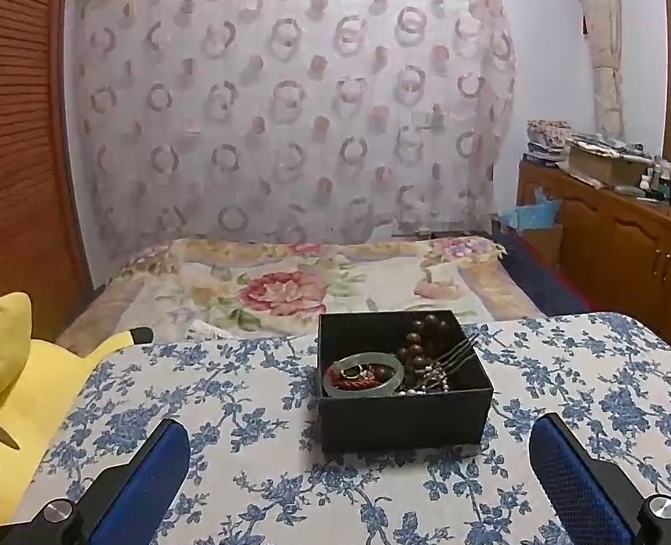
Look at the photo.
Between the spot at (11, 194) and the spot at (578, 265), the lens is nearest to the spot at (11, 194).
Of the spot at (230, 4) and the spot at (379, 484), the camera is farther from the spot at (230, 4).
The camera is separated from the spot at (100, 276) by 7 feet.
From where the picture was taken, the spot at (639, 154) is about 5 feet away.
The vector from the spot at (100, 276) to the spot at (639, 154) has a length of 9 feet.
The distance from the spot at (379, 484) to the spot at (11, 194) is 3 feet.
